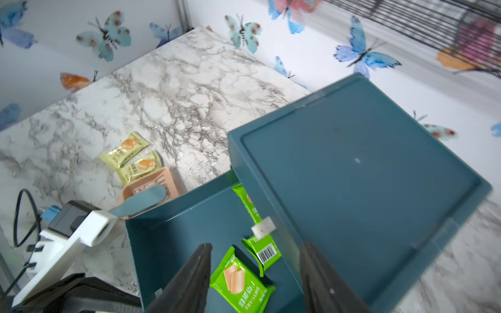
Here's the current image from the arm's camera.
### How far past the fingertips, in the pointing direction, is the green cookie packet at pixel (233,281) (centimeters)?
In the gripper's forward direction, the gap from the tips to the green cookie packet at pixel (233,281) measures 7.5 cm.

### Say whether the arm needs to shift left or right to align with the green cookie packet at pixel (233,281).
In this image, the green cookie packet at pixel (233,281) sits on the gripper's left.

